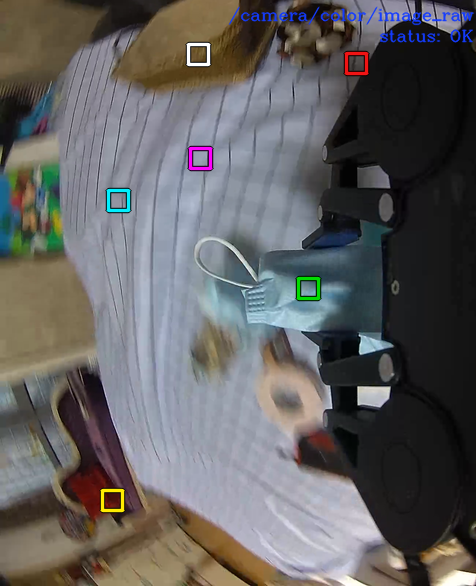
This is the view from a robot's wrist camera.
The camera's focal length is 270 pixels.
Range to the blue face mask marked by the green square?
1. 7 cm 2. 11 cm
2
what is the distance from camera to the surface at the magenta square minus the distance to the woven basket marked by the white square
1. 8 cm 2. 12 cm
2
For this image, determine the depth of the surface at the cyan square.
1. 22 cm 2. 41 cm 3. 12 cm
2
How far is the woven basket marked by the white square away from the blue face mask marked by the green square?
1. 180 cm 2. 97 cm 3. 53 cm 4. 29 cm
4
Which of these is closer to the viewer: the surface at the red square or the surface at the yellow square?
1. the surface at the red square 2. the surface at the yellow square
1
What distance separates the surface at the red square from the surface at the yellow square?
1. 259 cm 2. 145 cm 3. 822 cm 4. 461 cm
1
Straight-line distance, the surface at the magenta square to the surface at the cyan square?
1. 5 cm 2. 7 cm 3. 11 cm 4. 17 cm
4
